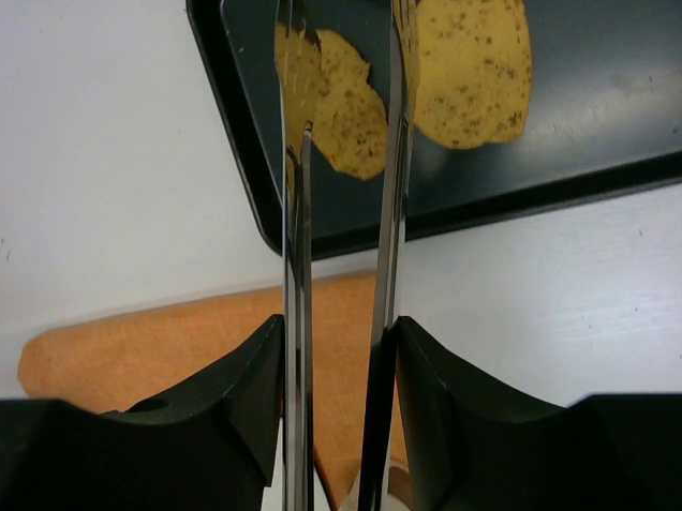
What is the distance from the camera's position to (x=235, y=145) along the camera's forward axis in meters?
0.340

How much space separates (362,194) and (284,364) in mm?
223

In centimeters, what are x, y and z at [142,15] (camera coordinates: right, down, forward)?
(-16.8, -20.3, 35.8)

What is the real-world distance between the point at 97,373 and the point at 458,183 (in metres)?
0.436

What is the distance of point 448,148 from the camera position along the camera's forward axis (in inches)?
12.16

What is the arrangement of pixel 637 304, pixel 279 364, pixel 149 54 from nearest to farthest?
pixel 279 364, pixel 637 304, pixel 149 54

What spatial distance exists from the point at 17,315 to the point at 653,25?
685mm

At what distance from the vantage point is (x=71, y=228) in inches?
17.88

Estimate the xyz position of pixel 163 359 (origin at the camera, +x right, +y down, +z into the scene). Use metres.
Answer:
(-0.185, 0.109, 0.440)

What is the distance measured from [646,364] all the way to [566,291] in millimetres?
80

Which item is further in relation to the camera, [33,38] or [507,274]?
[33,38]

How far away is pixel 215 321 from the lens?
0.396 meters

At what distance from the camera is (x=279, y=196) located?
1.190 feet

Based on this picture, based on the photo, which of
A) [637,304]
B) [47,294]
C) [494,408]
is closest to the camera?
[494,408]

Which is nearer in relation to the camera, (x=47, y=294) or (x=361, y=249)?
(x=361, y=249)

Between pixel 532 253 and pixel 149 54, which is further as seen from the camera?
pixel 149 54

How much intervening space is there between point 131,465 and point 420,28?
0.293m

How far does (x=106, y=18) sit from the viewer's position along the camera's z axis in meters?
0.369

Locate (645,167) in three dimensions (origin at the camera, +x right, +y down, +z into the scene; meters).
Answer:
(0.198, -0.057, 0.269)

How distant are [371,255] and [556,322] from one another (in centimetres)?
15.3

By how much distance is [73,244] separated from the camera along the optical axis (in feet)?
1.508

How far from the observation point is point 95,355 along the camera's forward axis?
1.502ft

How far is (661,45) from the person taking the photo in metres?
0.253
